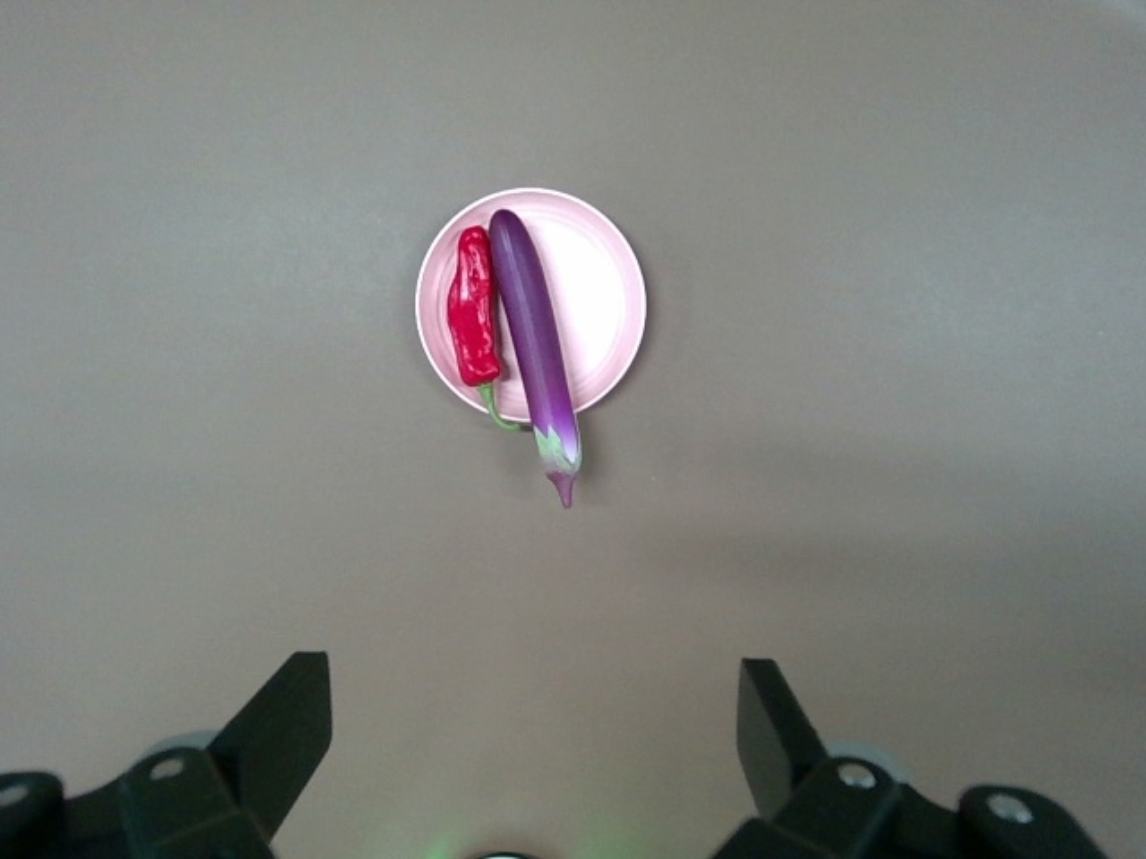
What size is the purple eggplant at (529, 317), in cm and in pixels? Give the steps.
True span: about 23.8 cm
Edges: (503, 210), (572, 490)
Span in pixels = sqrt((572 - 503)^2 + (490 - 210)^2) = 288 px
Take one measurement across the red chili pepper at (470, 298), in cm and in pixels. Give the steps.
True span: about 15.1 cm
Edges: (461, 235), (489, 412)
Span in pixels = sqrt((489 - 461)^2 + (412 - 235)^2) = 179 px
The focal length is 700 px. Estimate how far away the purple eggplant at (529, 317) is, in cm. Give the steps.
Depth = focal length * true span / span in pixels = 700 * 23.8 / 288 = 57.8 cm
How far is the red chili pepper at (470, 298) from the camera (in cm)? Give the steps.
Depth = focal length * true span / span in pixels = 700 * 15.1 / 179 = 59.1 cm
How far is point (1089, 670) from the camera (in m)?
0.65
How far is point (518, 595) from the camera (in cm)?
65.9
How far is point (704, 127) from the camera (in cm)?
59.5
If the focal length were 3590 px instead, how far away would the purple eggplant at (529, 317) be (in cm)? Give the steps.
Depth = focal length * true span / span in pixels = 3590 * 23.8 / 288 = 296.7 cm
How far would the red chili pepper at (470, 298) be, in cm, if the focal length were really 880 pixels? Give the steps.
Depth = focal length * true span / span in pixels = 880 * 15.1 / 179 = 74.2 cm
